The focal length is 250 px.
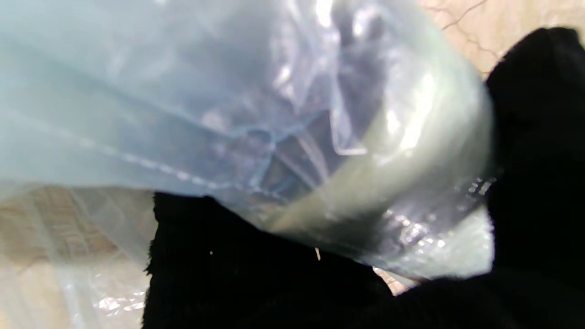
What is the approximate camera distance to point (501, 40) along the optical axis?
0.470 ft

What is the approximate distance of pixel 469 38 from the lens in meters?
0.133

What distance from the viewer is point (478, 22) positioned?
0.129 m

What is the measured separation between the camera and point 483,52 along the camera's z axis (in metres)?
0.143

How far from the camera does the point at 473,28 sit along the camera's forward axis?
0.130 meters

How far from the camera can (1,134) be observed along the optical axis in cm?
8.1
